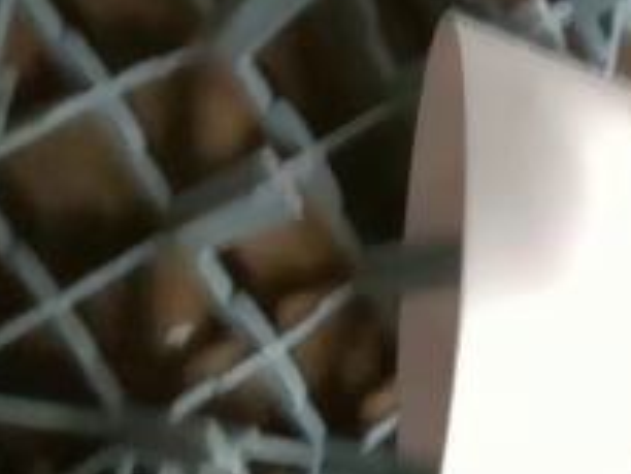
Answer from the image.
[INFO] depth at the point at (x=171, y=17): 28.2 cm
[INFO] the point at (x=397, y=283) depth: 26.3 cm
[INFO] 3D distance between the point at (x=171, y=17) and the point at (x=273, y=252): 6.7 cm
